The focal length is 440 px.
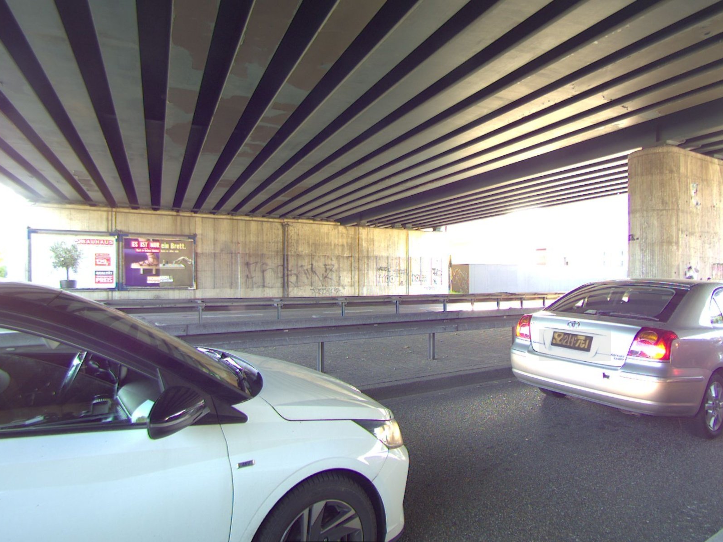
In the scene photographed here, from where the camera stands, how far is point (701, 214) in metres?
13.7

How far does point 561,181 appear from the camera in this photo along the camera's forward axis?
776 inches

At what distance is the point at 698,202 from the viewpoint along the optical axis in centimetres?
1356

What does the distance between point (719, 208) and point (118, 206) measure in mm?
24969

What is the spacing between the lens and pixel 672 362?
4.11 m

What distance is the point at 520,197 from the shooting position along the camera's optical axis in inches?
927

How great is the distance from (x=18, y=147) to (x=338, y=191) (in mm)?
12202

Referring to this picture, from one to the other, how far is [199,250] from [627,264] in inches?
795

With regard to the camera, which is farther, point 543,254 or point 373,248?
point 543,254

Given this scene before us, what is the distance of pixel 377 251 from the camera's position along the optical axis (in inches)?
1234

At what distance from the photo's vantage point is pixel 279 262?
2717cm

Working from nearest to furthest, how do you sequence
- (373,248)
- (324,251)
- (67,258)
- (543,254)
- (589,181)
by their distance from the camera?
(589,181) → (67,258) → (324,251) → (373,248) → (543,254)

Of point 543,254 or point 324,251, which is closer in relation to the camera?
point 324,251

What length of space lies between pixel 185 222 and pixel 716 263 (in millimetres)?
22928

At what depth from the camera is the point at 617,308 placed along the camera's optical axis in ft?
14.6

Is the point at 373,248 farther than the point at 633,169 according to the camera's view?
Yes

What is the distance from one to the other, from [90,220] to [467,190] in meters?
18.8

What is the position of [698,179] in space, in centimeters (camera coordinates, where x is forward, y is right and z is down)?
(1361, 982, -259)

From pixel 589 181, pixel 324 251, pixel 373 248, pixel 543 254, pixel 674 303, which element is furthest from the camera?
pixel 543 254

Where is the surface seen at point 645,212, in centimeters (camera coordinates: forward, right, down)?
(1272, 778, -156)

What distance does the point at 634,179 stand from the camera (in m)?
12.9

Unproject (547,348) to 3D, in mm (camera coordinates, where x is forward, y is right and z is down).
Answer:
(4729, 1921, 773)

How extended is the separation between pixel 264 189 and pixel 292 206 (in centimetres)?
735
